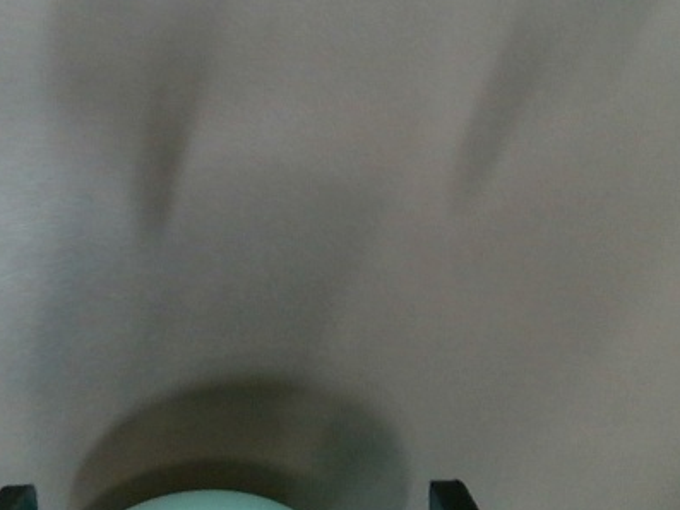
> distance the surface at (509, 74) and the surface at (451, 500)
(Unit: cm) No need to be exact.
Estimated: 12 cm.
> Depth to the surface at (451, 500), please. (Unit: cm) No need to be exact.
It's about 14 cm away.
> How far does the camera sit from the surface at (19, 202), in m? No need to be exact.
I'd estimate 0.19 m.
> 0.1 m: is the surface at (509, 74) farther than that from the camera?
yes
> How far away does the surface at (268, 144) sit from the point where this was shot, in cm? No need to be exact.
Maybe 20 cm.
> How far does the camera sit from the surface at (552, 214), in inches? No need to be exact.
The camera is 9 in from the surface at (552, 214).
